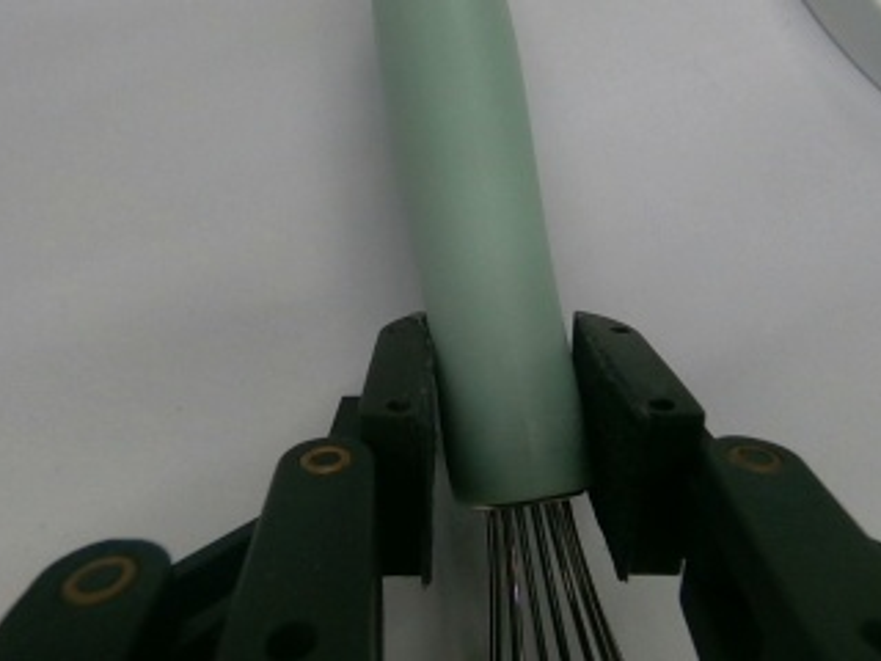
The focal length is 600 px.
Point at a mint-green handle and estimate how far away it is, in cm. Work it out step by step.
Pixel: (455, 89)
Opposite edges: (415, 257), (543, 235)
Size in the image = √((543 − 415)² + (257 − 235)²) = 130 px
Actual size ≈ 1.9 cm
Depth = focal length × actual size / size in the image = 600 × 1.9 / 130 = 8.8 cm
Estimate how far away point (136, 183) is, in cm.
11.9
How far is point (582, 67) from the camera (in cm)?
13.1
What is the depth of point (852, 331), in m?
0.124
